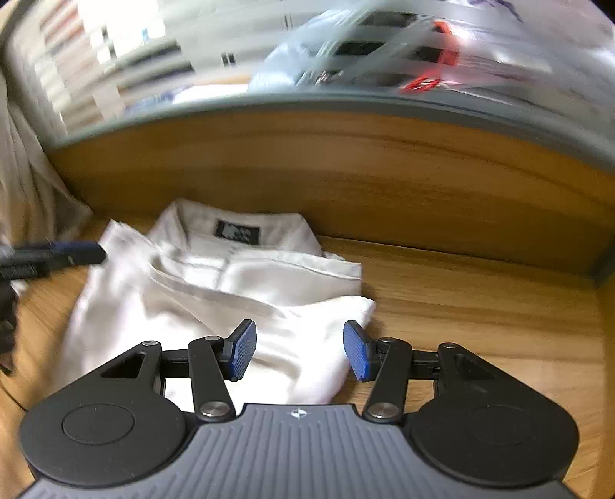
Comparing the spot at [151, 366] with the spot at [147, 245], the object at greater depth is the spot at [147, 245].
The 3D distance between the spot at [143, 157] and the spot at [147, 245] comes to 9.9 cm.
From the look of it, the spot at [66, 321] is 28.2 cm from the camera.
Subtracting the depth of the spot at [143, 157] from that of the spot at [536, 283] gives -5.8 cm.
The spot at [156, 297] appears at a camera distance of 26.0 cm.
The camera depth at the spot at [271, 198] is 26.7 cm.
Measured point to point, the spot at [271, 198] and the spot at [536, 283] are 27.3 cm apart.
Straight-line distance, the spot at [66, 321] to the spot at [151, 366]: 33.7 cm.
